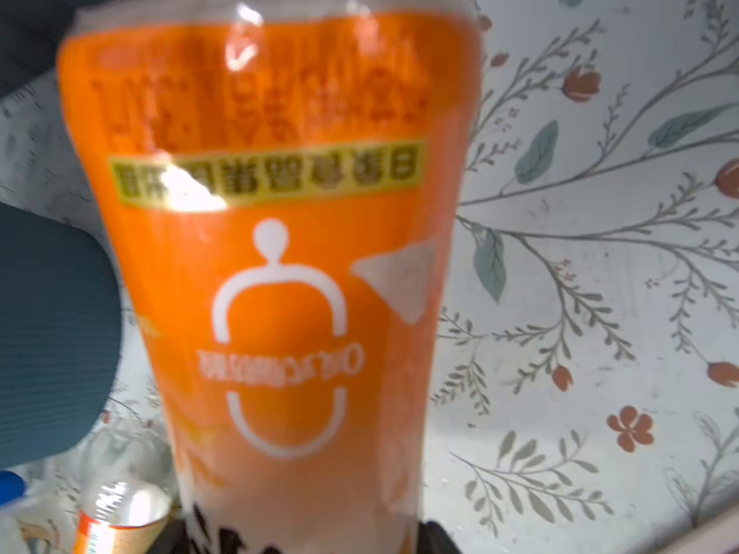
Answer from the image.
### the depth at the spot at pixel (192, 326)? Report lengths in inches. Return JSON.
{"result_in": 2.4}

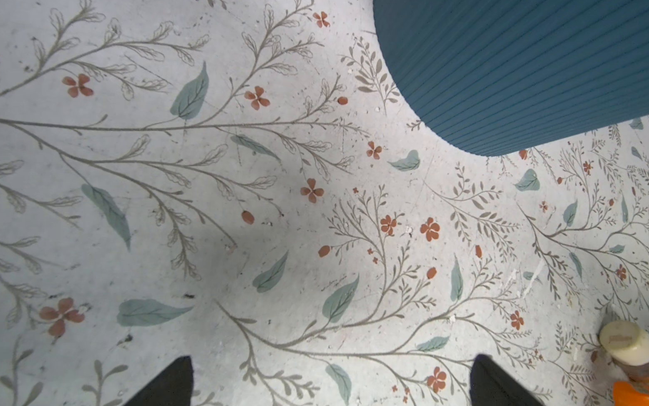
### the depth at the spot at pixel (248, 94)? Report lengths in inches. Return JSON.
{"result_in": 6.9}

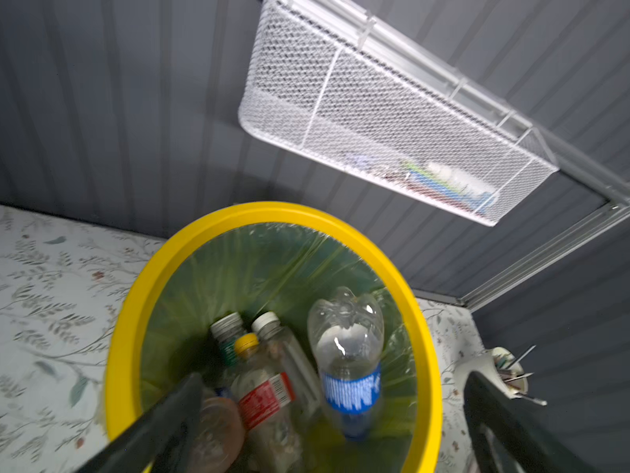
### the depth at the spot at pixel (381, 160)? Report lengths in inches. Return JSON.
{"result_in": 13.0}

